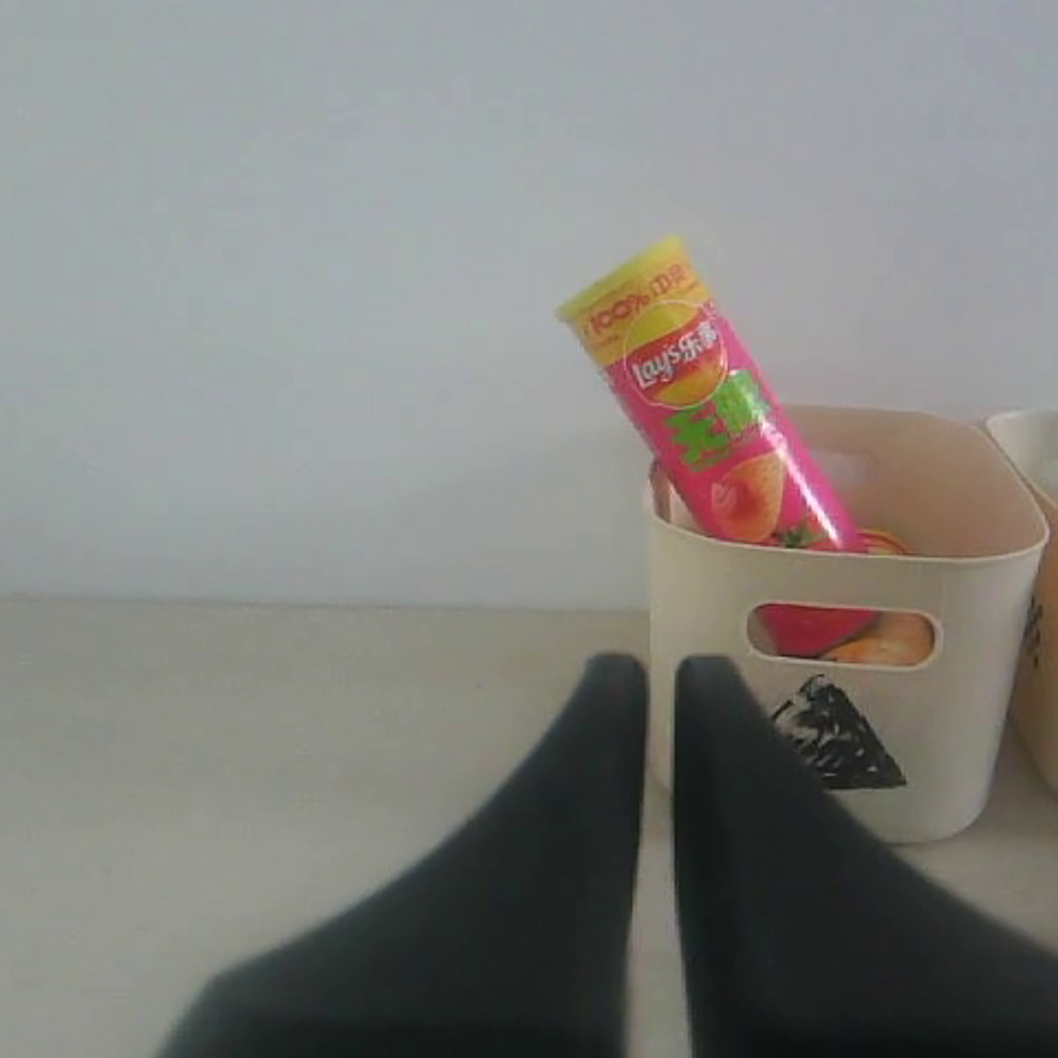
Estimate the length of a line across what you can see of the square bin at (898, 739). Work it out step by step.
Actual size ≈ 15.8 cm
Edges: (652, 569), (1017, 653)
Size in pixels = √((1017 − 652)² + (653 − 569)²) = 375 px
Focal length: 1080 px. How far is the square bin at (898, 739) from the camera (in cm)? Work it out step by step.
Depth = focal length × actual size ÷ size in pixels = 1080 × 15.8 ÷ 375 = 45.5 cm
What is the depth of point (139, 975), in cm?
40.3
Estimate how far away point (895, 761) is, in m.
0.463
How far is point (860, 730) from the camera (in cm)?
45.7
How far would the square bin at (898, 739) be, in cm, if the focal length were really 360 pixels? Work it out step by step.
Depth = focal length × actual size ÷ size in pixels = 360 × 15.8 ÷ 375 = 15.2 cm
